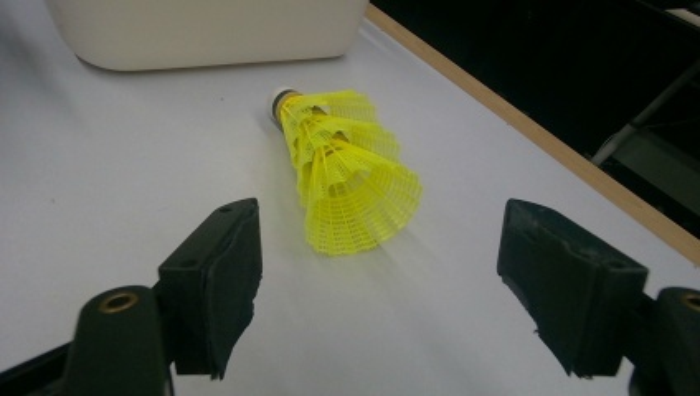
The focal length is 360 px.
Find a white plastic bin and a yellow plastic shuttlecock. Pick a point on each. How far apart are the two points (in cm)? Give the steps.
White plastic bin: at (127, 35), depth ≈ 23.4 cm
Yellow plastic shuttlecock: at (359, 190), depth ≈ 21.5 cm
Gap in the image plane ≈ 18.3 cm
Depth gap = 23.4 - 21.5 = 1.9 cm
Straight-line distance = √(gap in the image plane² + depth gap²) = √(18.3² + 1.9²) = 18.4 cm
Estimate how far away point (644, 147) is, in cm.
132.3
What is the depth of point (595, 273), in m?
0.067
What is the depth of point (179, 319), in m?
0.066
